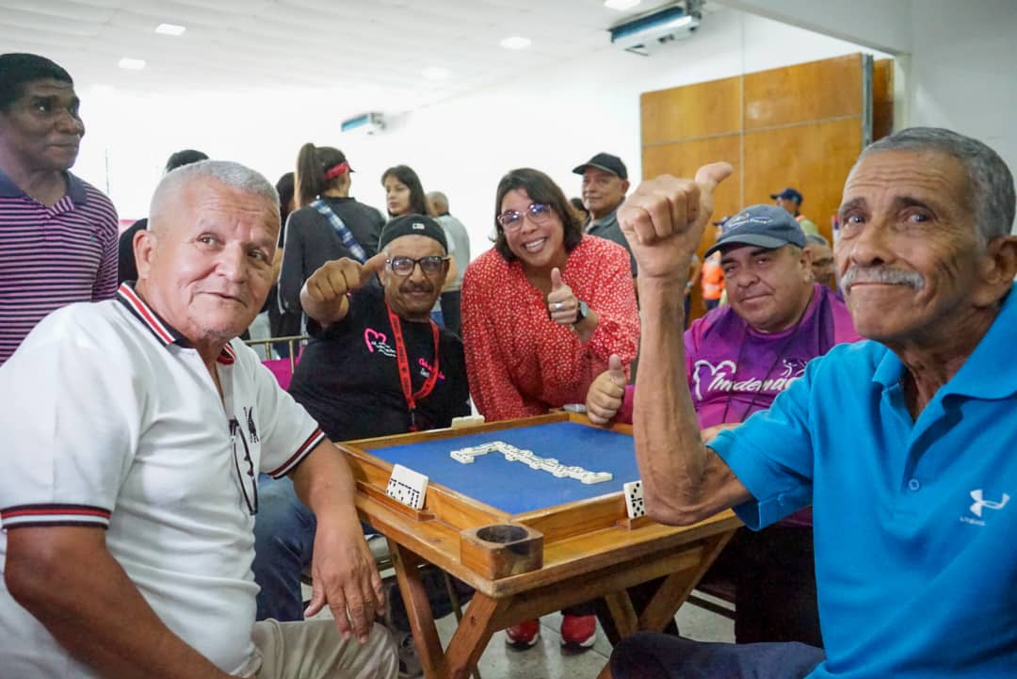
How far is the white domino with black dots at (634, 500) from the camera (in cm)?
140.4
